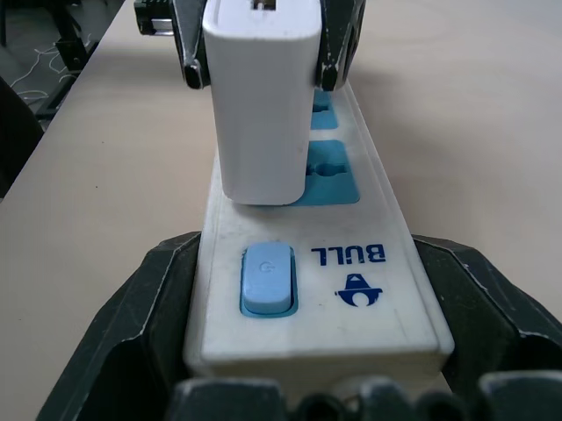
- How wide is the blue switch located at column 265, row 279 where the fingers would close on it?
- ~11 mm
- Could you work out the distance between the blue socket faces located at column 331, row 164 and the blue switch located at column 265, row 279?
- ~48 mm
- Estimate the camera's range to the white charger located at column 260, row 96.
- ~73 mm
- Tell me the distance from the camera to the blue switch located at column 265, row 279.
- ~75 mm
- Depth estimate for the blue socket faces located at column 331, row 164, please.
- ~108 mm
